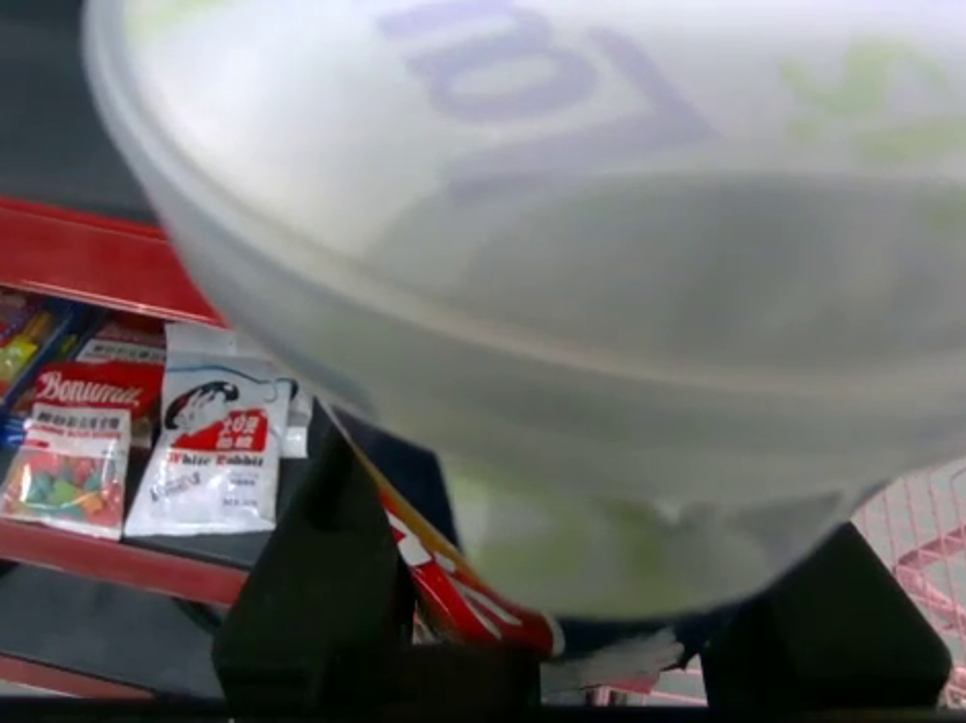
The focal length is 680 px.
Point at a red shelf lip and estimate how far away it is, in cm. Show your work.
Pixel: (31, 247)
Opposite edges: (17, 286), (34, 203)
Apparent span = √((34 − 17)² + (286 − 203)²) = 85 px
Physical span ≈ 3.8 cm
Depth = focal length × physical span ÷ apparent span = 680 × 3.8 ÷ 85 = 30.4 cm
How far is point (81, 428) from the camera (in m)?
0.64
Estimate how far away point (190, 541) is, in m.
0.62
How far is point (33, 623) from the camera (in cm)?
93.6
